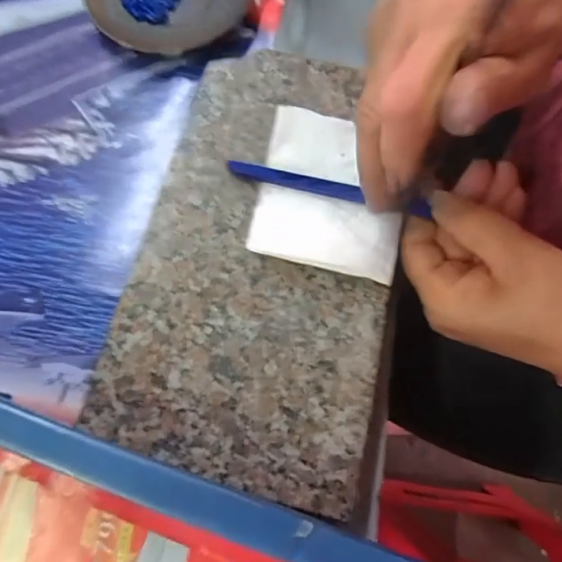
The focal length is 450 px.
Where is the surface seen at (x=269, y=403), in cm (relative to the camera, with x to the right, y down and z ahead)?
(-0.6, 5.8, 21.6)

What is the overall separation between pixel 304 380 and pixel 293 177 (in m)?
0.107

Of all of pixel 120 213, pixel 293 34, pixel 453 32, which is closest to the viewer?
pixel 453 32

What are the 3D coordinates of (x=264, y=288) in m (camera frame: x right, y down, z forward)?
(-0.009, 0.004, 0.231)

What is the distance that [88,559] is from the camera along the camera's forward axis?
0.210 meters

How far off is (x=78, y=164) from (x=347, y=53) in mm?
187

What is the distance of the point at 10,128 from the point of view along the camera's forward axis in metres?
0.279

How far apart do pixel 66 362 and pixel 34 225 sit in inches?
3.38

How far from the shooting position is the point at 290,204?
24.1cm

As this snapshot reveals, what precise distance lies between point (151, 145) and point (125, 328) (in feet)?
0.406

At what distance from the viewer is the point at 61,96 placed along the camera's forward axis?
285 mm

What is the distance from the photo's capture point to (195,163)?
0.248 meters

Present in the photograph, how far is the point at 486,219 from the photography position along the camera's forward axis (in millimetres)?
217

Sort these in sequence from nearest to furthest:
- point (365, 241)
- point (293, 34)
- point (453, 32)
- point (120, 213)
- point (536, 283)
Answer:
point (453, 32), point (536, 283), point (365, 241), point (120, 213), point (293, 34)

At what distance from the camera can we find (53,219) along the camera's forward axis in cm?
26.3

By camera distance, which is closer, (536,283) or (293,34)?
(536,283)

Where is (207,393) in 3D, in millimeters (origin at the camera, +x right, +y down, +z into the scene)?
(-35, 54, 216)

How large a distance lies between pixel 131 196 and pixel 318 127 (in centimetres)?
11.9

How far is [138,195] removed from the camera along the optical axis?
26.7 centimetres

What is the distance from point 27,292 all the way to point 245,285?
0.127 m

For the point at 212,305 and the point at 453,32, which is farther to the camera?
the point at 212,305

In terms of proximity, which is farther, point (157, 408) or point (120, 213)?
point (120, 213)

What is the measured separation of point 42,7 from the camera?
304 mm
